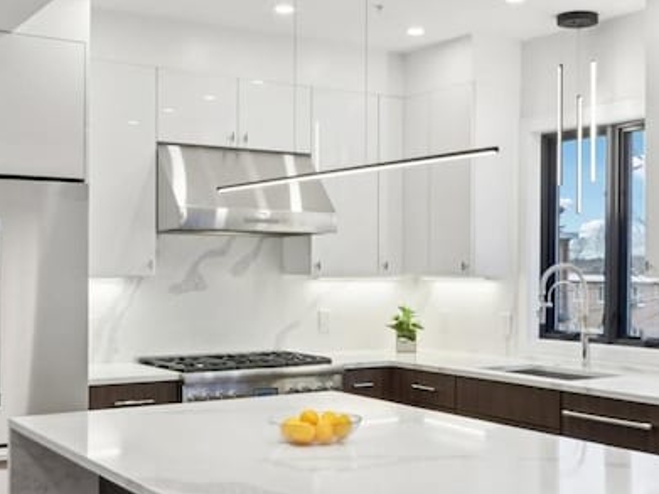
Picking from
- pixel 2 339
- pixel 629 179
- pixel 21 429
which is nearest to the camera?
pixel 21 429

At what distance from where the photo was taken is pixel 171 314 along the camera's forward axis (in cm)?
548

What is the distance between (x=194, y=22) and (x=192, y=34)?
0.06 metres

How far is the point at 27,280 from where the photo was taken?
4.38m

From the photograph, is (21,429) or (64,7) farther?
(64,7)

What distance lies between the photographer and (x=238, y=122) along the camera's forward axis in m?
5.43

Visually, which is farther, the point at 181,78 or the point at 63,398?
the point at 181,78

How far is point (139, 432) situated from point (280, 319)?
2834 mm

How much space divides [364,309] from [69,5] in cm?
257

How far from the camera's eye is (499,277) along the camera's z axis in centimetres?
554

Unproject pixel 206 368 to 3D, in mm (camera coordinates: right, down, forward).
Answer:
(-604, 599, 4890)

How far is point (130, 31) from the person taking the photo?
5.19 metres

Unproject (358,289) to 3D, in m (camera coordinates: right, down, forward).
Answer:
(0.18, 0.26, 6.13)

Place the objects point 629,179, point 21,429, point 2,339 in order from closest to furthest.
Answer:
point 21,429 → point 2,339 → point 629,179

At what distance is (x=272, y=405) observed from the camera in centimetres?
359

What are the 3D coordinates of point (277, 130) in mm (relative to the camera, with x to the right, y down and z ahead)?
(-290, -649, 5559)

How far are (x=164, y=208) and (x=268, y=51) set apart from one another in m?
1.13

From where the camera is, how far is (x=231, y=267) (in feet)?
18.6

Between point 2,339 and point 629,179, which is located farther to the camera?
point 629,179

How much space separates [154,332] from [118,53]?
149cm

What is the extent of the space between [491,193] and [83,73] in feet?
7.52

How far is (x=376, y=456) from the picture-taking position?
2606 millimetres

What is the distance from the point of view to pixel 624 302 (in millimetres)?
5074
